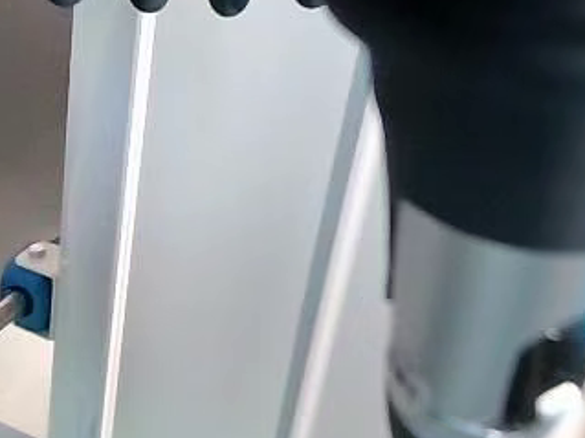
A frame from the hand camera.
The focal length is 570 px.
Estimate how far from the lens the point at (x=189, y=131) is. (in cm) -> roughly 29 cm
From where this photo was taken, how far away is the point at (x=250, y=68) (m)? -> roughly 0.27 m
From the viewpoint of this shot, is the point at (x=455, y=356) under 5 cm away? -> nope
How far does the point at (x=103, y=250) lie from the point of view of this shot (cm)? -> roughly 34 cm
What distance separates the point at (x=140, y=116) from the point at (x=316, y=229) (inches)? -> roughly 4 in
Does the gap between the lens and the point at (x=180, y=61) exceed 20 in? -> nope
